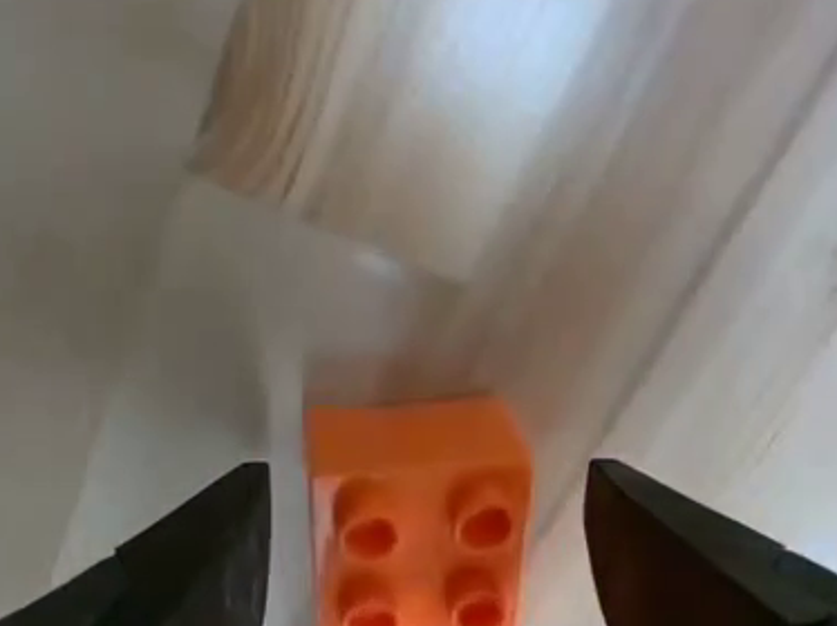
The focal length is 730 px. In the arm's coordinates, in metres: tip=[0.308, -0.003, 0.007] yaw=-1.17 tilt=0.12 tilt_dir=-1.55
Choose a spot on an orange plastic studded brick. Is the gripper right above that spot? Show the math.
Orange plastic studded brick: at (419, 468)
Where the gripper would land: (420, 494)
Gap right in the image ≈ -0.001 m
Gap up in the image ≈ 0.007 m
Image right, in the arm's axes = (cos(yaw), sin(yaw)) = (cos(-1.17), sin(-1.17)) = (0.390, -0.921)
Image up, in the arm's axes = (-sin(yaw), cos(yaw)) = (0.921, 0.390)
Move = gap right × image right + gap up × image up = -0.001 × (0.390, -0.921) + 0.007 × (0.921, 0.390) = (0.006, 0.004) m
Goal = tip + move = (0.308, -0.003) + (0.006, 0.004) = (0.314, 0.001) m
Length of the move = √(0.006² + 0.004²) = 0.007 m
Lined up (within 0.02 m)? 0.007 < 0.02, so yes
